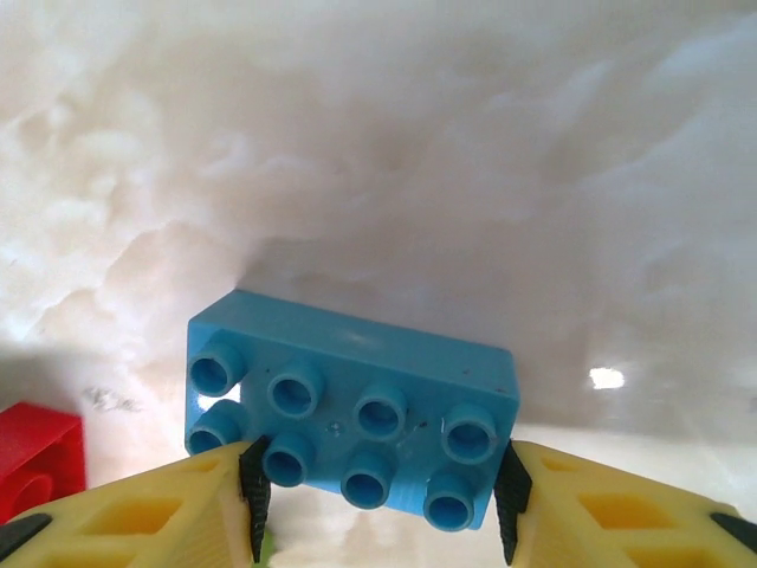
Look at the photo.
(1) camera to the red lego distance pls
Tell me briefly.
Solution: Around 11.6 centimetres.
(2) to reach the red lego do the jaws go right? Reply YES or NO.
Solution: NO.
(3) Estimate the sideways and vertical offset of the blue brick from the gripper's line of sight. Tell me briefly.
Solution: 0.0 centimetres to the left and 1.3 centimetres up, then it's aligned.
